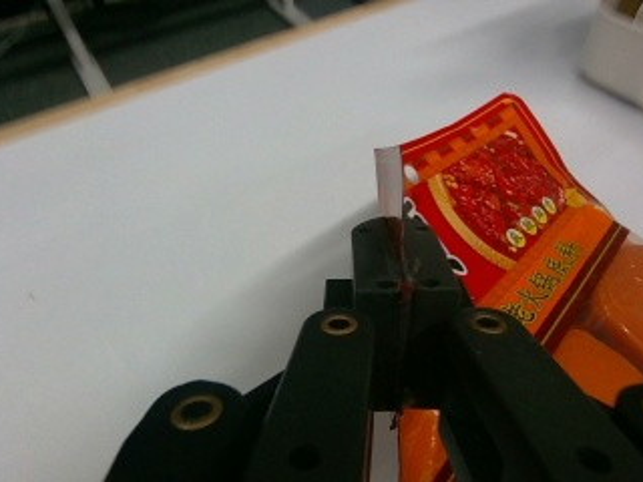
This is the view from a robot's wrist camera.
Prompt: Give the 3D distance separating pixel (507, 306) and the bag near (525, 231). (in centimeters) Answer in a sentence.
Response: It's about 4.1 cm.

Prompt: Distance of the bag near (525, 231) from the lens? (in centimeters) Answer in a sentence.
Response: It's roughly 17.3 cm from the lens.

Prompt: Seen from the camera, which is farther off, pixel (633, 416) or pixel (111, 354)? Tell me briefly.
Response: Looks like pixel (111, 354).

